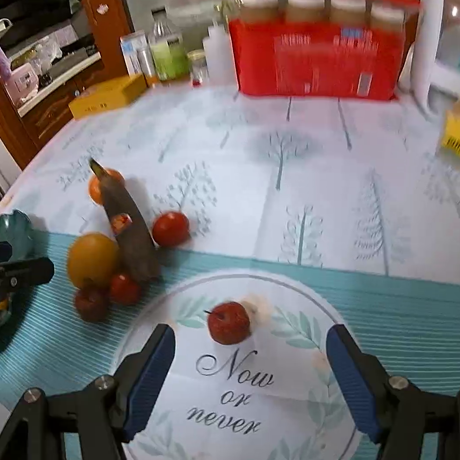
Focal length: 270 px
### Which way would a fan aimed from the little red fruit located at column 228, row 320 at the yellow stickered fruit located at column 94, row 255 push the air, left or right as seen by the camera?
left

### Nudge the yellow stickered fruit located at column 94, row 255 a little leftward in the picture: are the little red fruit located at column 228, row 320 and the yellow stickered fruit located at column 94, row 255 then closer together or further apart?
further apart

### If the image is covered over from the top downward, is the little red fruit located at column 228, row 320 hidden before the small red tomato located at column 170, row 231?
no

